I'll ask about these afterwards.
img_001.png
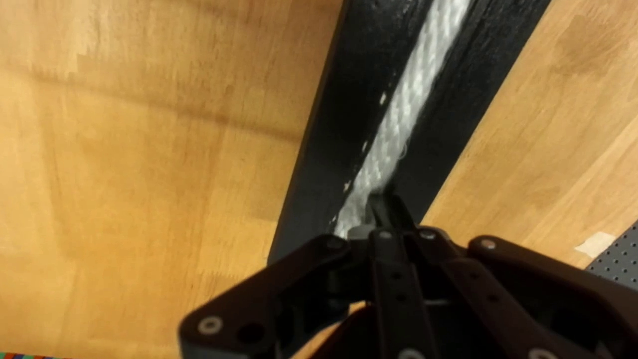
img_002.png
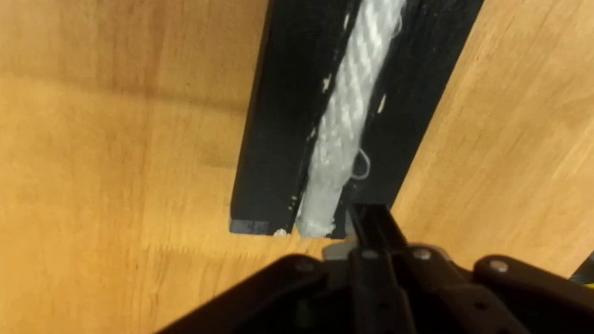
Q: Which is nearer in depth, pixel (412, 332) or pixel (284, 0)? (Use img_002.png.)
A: Of pixel (412, 332) and pixel (284, 0), the one in front from the camera's view is pixel (412, 332).
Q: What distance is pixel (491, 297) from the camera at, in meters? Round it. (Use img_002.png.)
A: The depth of pixel (491, 297) is 0.10 m.
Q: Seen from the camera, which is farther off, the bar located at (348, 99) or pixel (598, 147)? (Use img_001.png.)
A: Between the bar located at (348, 99) and pixel (598, 147), the object deeper in the scene is pixel (598, 147).
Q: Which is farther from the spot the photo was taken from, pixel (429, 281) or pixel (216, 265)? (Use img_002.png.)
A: Comparing pixel (429, 281) with pixel (216, 265), the object at greater depth is pixel (216, 265).
